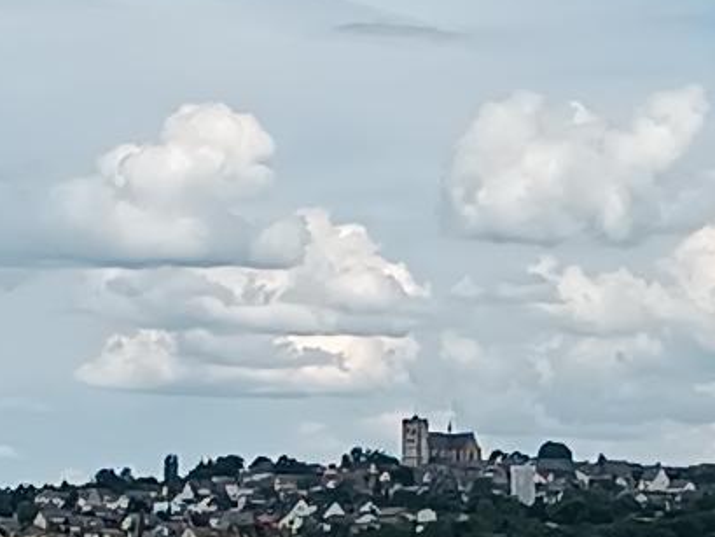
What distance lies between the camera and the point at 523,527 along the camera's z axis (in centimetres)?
4174

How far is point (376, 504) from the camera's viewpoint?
1584 inches

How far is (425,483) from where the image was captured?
45184mm

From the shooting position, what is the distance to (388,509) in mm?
39944
